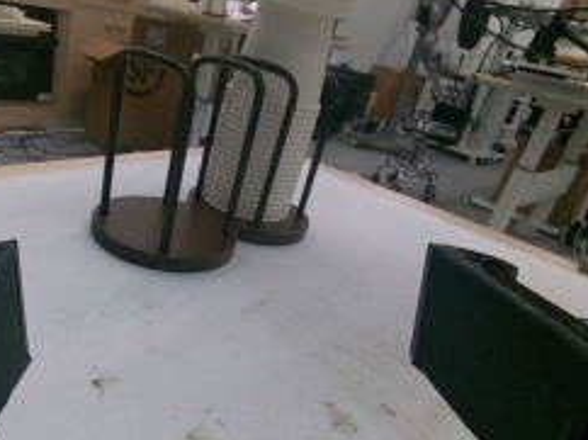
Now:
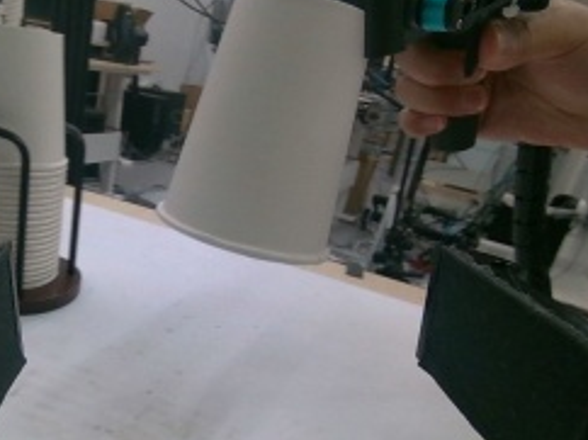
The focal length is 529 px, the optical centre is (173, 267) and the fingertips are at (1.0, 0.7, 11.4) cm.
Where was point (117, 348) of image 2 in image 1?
[347, 288]
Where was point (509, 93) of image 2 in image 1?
out of view
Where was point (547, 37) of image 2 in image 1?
out of view
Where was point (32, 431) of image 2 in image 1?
[282, 336]
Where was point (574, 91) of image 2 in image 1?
out of view
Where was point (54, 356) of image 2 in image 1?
[291, 283]
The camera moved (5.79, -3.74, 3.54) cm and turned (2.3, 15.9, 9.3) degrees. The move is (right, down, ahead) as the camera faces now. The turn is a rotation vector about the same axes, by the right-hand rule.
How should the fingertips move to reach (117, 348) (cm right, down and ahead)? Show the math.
In image 1: (347, 288)
Lens distortion: small
Corrected for the turn = (347, 288) rotated by (-2.3, -15.9, -9.3) degrees = (198, 292)
Disparity in x = 198 - 117 = 81 px
Pixels from centre = 198 - 173 = 25 px
Depth = (focal length * move right - pixels from centre * move ahead) / disparity = (529 * 5.79 - 25 * 3.54) / 81 = (3062.91 - 88.5) / 81 = 2974.41 / 81 = 36.7 cm
Right of the camera = (x - centre x) * depth / focal length = (117 - 173) * 36.7 / 529 = -3.9 cm
Down from the camera = (y - centre y) * depth / focal length = (348 - 267) * 36.7 / 529 = 5.6 cm
From the fingertips = (right, down, depth) - fingertips = (-3.9, 5.6, 36.7) - (1.0, 0.7, 11.4) = (-4.9, 4.9, 25.3) cm
Would closing now pinch that exact spot? no
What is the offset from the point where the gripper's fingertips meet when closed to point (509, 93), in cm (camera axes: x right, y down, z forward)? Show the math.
In image 1: out of view, so can't triangulate
Estimated depth ~ 26.7 cm
Right of the camera ~ 17.1 cm
Down from the camera ~ -8.9 cm
From the fingertips = (right, down, depth) - fingertips = (17.1, -8.9, 26.7) - (1.0, 0.7, 11.4) = (16.1, -9.6, 15.3) cm
Would closing now pinch that exact spot? no
